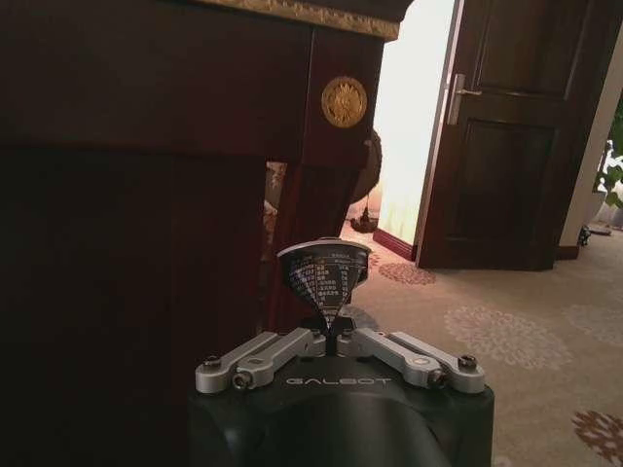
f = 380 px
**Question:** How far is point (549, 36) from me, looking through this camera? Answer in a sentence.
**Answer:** From the lens, point (549, 36) is about 1.80 m away.

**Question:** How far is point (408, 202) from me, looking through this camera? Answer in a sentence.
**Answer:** From the lens, point (408, 202) is about 2.16 m away.

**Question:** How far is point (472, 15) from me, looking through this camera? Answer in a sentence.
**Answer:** From the lens, point (472, 15) is about 1.72 m away.

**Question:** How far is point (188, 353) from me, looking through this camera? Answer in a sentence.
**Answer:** From the lens, point (188, 353) is about 0.81 m away.

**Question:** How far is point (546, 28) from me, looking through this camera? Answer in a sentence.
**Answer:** From the lens, point (546, 28) is about 1.79 m away.

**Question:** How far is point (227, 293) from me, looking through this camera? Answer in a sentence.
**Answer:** From the lens, point (227, 293) is about 0.82 m away.

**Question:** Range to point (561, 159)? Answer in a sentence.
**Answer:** From the lens, point (561, 159) is about 2.01 m away.

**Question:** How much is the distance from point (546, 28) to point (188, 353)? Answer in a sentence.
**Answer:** Point (546, 28) and point (188, 353) sit about 2.10 m from each other.

